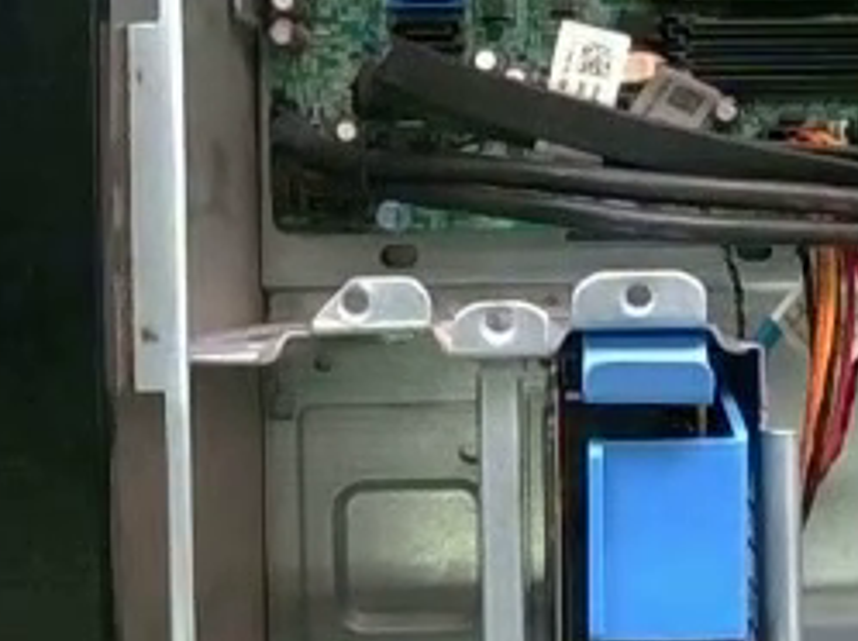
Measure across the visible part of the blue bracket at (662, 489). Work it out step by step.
Actual size ≈ 2.1 cm
Opposite edges: (587, 489), (752, 489)
Apparent size = 752 − 587 = 165 px
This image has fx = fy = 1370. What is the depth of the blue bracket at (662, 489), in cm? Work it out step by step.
Distance = focal length × actual size / apparent size = 1370 × 2.1 / 165 = 17.4 cm
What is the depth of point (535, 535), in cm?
18.5
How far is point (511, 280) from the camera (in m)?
0.32
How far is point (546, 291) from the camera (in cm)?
32.0
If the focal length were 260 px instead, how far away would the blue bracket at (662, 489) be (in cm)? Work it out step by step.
Distance = focal length × actual size / apparent size = 260 × 2.1 / 165 = 3.3 cm
